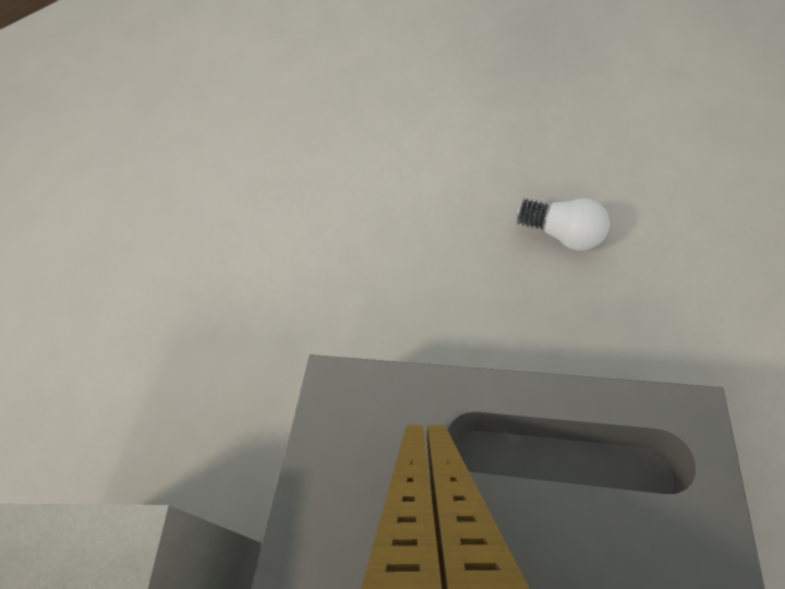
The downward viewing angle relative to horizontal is 57°.
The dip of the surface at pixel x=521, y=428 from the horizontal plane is 90°.
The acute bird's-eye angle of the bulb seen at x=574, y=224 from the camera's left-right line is 23°.
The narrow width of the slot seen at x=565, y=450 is 1.6 centimeters.
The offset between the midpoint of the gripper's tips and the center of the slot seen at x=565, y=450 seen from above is 3.5 centimeters.
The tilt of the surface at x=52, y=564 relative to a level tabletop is 0°.
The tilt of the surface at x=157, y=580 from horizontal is 90°.
